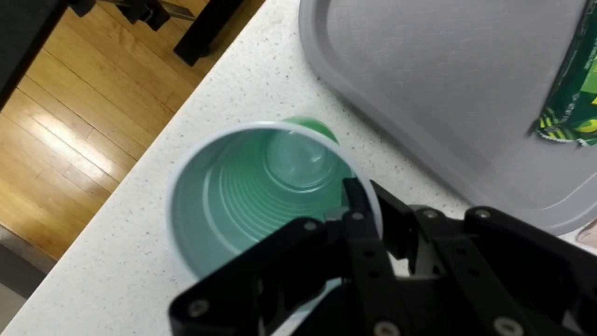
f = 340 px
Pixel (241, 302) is 21 cm above the table.
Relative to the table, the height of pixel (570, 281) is 20 cm.
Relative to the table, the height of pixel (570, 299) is 20 cm.
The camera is 28 cm above the table.
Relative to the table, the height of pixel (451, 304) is 21 cm.
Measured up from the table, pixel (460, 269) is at 21 cm.
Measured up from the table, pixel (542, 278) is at 19 cm.
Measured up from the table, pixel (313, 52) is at 2 cm.
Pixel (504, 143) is 0 cm above the table.
